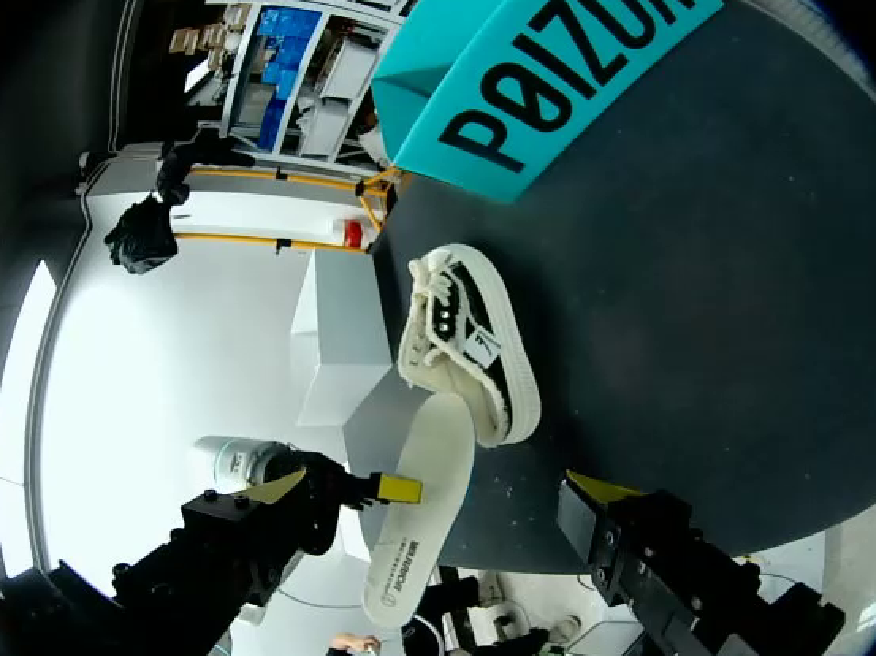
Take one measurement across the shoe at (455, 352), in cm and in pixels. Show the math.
Actual size ≈ 13.8 cm
Endpoints: (399, 371), (518, 332)
Apparent size = sqrt((518 - 399)^2 + (371 - 332)^2) = 125 px
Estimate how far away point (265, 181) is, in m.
1.825
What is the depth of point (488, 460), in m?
0.395
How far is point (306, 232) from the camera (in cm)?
225.5
